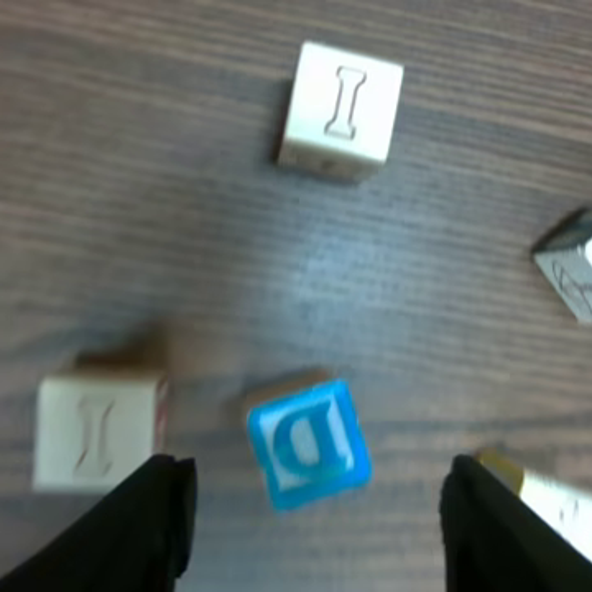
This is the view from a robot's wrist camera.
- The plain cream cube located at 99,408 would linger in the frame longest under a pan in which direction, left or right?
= left
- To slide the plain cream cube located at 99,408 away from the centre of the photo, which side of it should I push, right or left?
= right
